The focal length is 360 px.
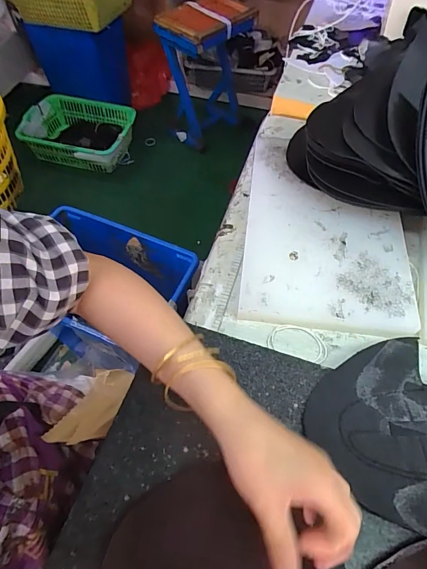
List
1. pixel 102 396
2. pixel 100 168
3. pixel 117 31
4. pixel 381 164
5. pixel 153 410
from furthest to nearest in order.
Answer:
pixel 100 168
pixel 117 31
pixel 102 396
pixel 381 164
pixel 153 410

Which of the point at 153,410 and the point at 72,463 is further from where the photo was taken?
the point at 72,463

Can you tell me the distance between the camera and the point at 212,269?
462 millimetres

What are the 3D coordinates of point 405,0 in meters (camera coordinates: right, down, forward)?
(0.299, -0.444, 0.564)

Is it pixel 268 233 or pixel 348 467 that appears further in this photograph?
pixel 268 233

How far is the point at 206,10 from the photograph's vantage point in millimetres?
1265

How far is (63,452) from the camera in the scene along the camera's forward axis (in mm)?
434

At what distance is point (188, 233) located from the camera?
5.305ft

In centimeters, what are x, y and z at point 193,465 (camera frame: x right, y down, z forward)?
(-1.8, 16.2, 32.3)

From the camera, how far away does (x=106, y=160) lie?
4.702 feet

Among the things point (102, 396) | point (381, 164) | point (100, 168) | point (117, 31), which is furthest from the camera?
point (100, 168)

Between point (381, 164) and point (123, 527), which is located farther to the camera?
point (381, 164)

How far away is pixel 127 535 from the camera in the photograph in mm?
290

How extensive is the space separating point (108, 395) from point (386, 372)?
0.333 m

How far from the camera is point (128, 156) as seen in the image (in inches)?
60.55

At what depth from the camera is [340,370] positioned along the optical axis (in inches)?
14.52

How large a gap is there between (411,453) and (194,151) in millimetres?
1533

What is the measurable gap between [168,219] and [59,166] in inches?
19.42

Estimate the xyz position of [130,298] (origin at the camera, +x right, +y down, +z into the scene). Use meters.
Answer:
(-0.075, 0.013, 0.327)

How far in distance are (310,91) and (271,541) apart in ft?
2.135

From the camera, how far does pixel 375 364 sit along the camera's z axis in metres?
0.371

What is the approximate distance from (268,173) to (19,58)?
5.188 ft

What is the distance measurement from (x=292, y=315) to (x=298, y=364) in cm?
5.6
